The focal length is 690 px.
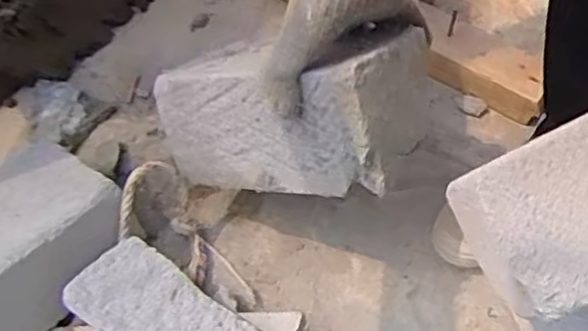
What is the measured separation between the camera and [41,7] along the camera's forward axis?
796 mm

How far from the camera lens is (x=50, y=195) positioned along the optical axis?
0.60m

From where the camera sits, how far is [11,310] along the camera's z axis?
0.57 metres

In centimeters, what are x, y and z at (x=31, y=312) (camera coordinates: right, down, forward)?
(-21.4, 12.3, 58.8)

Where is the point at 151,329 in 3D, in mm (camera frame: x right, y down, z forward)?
(-110, 129, 545)

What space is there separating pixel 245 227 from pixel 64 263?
167mm

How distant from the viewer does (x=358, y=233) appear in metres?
0.66

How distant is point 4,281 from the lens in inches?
21.83

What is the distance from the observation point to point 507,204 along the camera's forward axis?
0.38 meters

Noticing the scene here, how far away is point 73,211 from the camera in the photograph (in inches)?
23.05

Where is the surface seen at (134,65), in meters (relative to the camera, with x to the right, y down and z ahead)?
(-0.172, -0.108, 0.813)

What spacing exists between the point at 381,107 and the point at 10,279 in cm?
31.6

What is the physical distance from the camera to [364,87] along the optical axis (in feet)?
1.59

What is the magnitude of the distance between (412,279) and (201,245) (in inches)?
7.87

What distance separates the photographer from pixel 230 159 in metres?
0.59

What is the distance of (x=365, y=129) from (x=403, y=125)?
46mm
